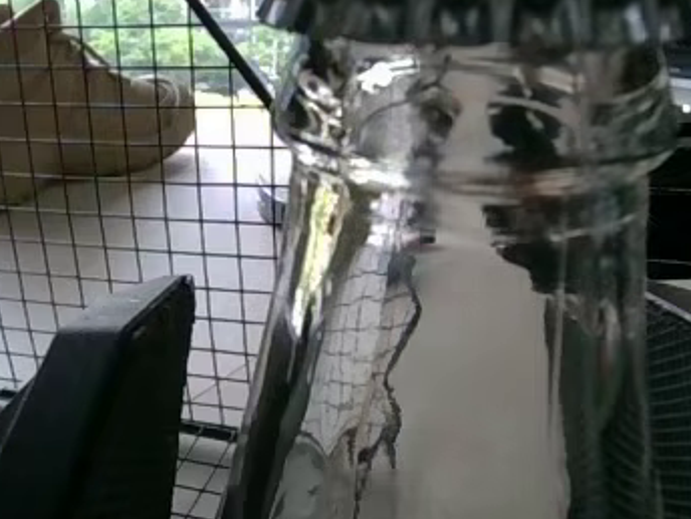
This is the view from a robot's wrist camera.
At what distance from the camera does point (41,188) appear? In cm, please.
54.4

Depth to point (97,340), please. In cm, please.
7.5

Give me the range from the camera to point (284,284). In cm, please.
7.4

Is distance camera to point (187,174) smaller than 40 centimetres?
no

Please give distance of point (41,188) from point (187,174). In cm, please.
10.6

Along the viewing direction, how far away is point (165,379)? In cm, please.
7.9

